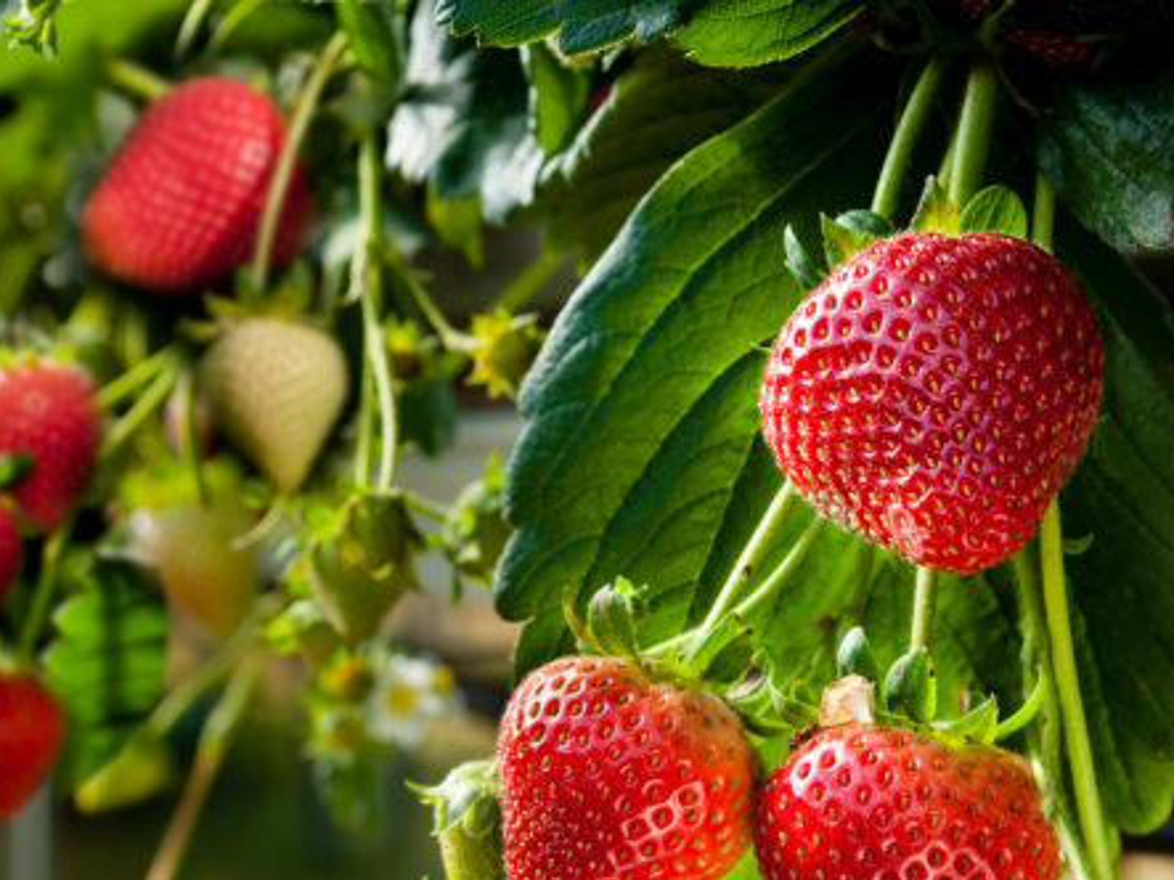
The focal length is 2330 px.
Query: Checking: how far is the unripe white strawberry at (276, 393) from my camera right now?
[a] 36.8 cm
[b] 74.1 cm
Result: [a]
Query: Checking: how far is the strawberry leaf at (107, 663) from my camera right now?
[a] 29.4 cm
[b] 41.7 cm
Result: [b]
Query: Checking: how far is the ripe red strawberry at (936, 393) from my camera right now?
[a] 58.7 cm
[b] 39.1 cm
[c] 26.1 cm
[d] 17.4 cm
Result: [c]
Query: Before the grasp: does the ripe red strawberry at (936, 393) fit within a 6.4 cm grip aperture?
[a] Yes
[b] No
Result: [a]
